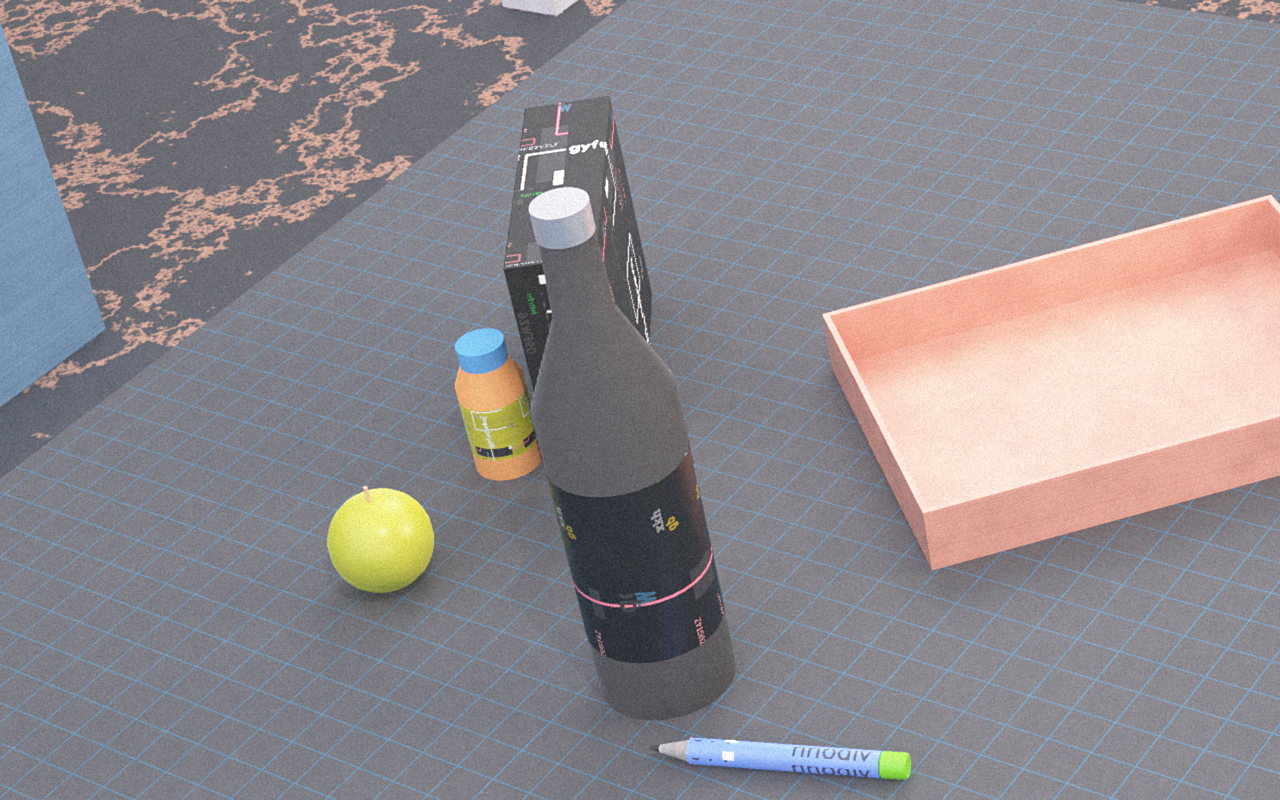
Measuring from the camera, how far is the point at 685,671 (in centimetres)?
147.9

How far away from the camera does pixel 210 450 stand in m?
1.798

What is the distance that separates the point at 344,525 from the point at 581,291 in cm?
30.3

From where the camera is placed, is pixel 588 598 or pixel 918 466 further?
pixel 918 466

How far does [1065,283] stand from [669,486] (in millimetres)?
423

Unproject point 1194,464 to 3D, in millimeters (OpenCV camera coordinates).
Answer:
(309, 36, 1555)

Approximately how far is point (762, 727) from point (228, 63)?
289.1 cm

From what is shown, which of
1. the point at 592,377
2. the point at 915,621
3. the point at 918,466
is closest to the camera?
the point at 592,377

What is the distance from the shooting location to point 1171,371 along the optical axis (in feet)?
5.473

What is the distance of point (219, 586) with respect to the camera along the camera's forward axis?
65.80 inches

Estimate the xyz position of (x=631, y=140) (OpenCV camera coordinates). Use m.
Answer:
(-0.006, -0.190, 2.041)

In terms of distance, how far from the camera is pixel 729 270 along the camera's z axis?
1.864m

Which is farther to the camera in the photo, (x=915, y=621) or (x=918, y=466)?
(x=918, y=466)

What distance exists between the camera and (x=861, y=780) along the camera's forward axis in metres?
1.425

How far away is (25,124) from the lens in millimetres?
3414

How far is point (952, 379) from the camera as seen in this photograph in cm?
170.4

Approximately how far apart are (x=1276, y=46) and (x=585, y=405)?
80.2cm
